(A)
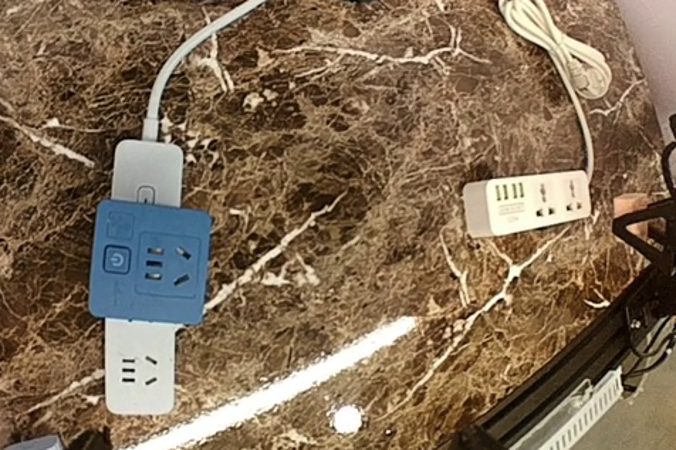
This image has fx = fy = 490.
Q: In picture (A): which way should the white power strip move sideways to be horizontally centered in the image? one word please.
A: left
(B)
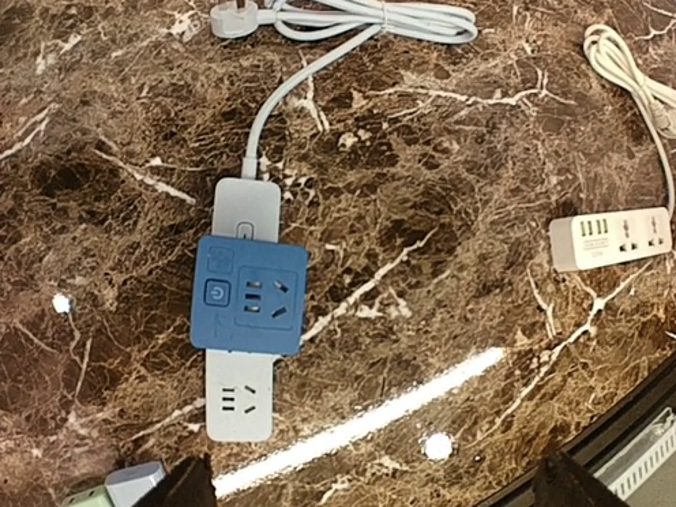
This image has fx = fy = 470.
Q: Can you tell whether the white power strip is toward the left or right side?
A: right
